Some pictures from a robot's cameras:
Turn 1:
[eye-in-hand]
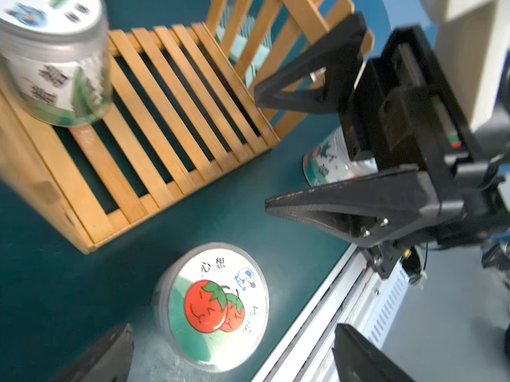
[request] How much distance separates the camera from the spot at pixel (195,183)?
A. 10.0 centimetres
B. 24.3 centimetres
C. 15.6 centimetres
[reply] B. 24.3 centimetres
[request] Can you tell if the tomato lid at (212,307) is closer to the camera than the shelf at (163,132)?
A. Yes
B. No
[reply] A. Yes
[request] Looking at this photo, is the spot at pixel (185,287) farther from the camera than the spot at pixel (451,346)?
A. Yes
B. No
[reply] B. No
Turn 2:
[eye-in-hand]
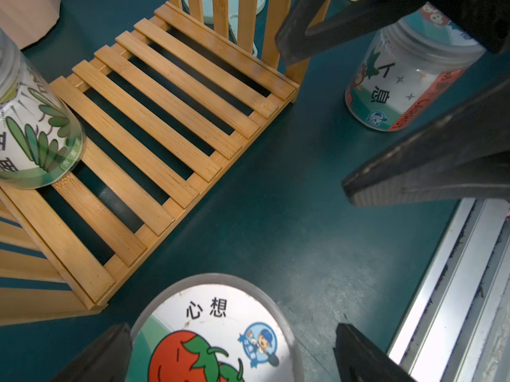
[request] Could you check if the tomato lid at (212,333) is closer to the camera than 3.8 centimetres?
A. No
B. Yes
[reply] A. No
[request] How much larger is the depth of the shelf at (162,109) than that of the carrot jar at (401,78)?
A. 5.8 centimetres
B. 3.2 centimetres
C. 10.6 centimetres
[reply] B. 3.2 centimetres
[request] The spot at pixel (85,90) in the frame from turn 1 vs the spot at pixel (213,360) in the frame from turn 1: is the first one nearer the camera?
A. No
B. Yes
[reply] A. No
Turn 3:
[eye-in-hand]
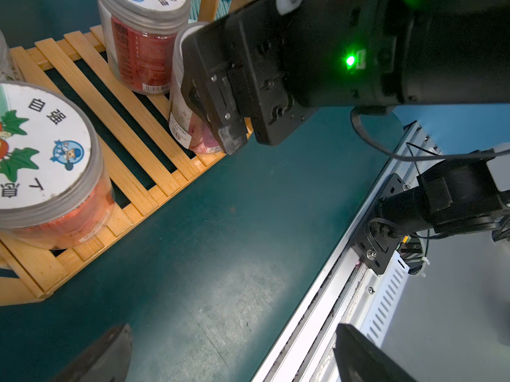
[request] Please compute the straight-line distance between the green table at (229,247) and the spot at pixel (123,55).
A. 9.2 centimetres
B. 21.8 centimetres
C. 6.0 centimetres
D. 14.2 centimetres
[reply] B. 21.8 centimetres
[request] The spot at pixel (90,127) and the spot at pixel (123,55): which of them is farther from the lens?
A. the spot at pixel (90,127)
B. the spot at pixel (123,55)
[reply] B. the spot at pixel (123,55)
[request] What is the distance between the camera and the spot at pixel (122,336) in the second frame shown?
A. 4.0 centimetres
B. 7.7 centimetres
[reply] B. 7.7 centimetres
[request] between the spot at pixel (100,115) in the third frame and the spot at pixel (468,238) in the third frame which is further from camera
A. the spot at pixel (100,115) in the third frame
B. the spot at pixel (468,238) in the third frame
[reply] B. the spot at pixel (468,238) in the third frame
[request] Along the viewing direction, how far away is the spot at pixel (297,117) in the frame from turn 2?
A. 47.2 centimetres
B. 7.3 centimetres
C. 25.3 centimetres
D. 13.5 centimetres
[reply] C. 25.3 centimetres
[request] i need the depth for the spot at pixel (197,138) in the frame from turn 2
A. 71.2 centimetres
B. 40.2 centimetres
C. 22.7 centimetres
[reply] C. 22.7 centimetres
